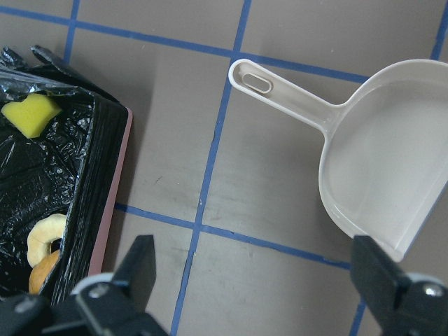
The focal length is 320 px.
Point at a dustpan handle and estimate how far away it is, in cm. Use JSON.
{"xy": [248, 77], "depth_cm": 40.6}
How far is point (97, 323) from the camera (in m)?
0.082
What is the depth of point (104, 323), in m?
0.081
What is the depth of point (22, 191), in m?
0.481
